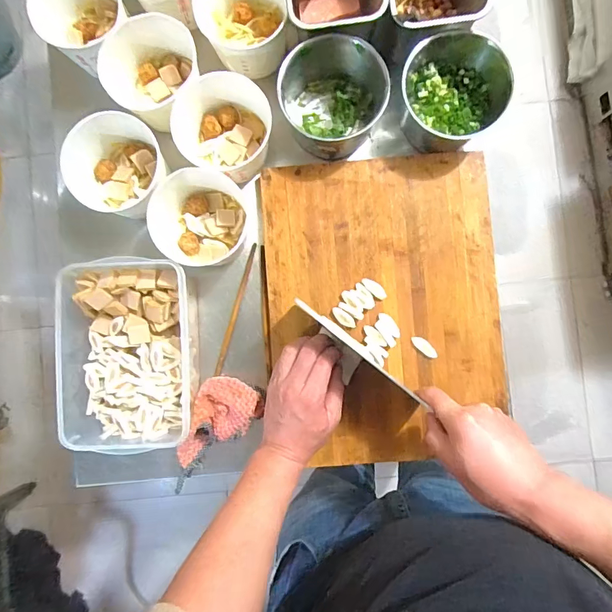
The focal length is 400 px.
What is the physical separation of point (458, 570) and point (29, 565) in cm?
152.8

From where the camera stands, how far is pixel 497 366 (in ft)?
1.705

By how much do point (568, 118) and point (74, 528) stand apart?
7.233 ft

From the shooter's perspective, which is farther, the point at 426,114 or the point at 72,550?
the point at 72,550

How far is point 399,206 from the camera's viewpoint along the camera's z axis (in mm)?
532

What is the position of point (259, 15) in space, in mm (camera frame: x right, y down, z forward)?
(-62, -391, 537)

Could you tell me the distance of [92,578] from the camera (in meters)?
1.360

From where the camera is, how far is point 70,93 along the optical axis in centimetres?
61.5

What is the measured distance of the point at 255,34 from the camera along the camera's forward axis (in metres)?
0.545

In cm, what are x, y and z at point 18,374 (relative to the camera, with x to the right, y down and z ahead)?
(-104.1, 24.8, 144.4)

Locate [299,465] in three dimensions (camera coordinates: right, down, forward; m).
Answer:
(-0.007, 0.186, 0.466)

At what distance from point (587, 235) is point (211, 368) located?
4.584ft

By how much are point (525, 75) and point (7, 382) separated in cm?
216.8

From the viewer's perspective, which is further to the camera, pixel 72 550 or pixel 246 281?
pixel 72 550

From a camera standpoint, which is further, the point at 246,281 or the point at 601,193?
the point at 601,193

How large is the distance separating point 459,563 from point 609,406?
54.86 inches

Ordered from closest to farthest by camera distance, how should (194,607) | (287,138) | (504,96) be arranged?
1. (194,607)
2. (504,96)
3. (287,138)

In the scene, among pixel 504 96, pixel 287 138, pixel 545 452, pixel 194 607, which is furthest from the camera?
pixel 545 452

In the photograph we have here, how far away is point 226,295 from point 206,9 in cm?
36.9

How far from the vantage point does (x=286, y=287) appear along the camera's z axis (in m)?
0.537

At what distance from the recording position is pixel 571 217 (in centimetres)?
137.3

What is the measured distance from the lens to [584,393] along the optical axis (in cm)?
134.5

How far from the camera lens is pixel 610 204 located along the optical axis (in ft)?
4.274
